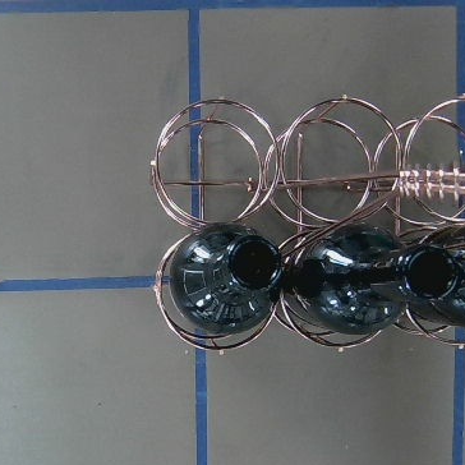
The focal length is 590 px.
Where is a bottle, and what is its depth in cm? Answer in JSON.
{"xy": [226, 268], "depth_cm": 27.6}
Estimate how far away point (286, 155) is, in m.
0.52
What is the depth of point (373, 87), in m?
0.52
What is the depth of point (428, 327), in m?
0.54
